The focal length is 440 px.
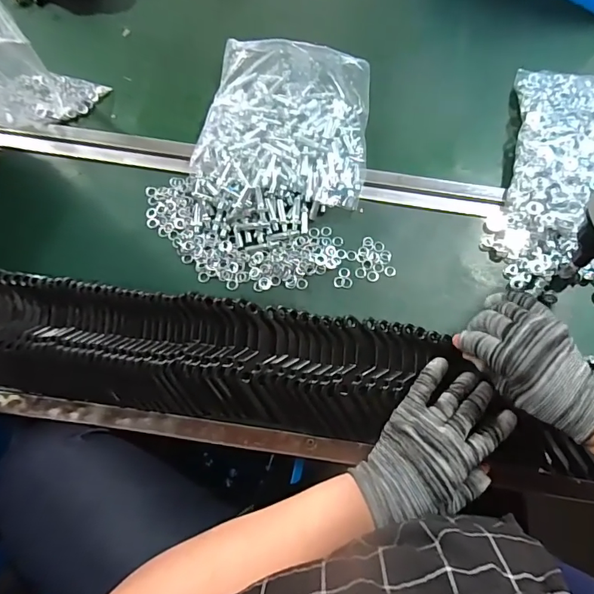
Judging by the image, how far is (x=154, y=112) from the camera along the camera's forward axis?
1.901 feet

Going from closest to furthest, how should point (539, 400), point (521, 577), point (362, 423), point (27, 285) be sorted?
point (521, 577)
point (539, 400)
point (362, 423)
point (27, 285)

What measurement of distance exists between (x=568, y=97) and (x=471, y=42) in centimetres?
15.4

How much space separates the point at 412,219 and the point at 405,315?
0.376 feet

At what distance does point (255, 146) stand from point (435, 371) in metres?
0.317

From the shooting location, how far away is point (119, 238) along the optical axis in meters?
0.531

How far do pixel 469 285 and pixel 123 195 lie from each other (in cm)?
41.3

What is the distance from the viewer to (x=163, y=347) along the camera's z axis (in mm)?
455

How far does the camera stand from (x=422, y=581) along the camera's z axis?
254 millimetres

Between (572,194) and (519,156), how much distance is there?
8.1cm

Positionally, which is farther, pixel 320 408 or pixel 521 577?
pixel 320 408

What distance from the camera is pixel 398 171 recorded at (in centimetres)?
52.9

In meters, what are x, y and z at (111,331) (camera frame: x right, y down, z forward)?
(-0.178, 0.031, 0.468)

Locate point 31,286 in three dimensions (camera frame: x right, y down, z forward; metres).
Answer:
(-0.257, -0.013, 0.479)

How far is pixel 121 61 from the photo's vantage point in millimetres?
605

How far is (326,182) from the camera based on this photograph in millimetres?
500

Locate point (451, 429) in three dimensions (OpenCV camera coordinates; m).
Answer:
(0.139, 0.117, 0.384)

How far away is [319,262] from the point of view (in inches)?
19.42

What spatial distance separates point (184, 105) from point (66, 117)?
14.2cm

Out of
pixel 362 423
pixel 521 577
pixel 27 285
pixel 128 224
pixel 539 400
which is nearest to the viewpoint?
pixel 521 577

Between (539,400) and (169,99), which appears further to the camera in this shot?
(169,99)

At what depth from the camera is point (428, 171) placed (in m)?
0.527
